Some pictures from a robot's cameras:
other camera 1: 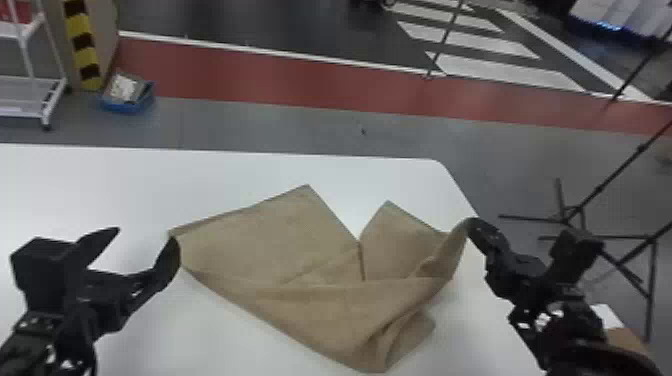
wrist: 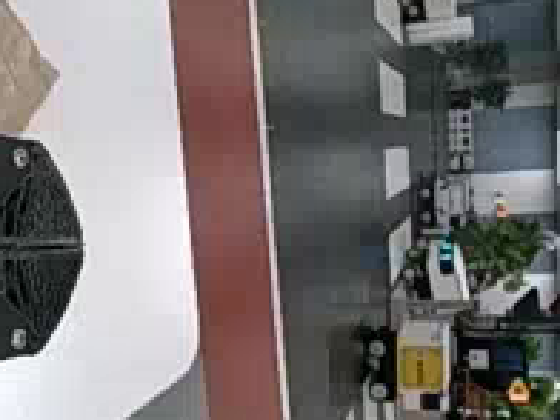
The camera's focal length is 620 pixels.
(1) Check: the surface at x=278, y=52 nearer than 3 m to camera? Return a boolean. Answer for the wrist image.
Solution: false
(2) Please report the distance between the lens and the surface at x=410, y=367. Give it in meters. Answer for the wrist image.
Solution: 5.11 m
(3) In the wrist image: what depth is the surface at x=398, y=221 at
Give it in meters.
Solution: 7.40 m
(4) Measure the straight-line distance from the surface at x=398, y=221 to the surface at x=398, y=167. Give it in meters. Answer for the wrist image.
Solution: 0.67 m
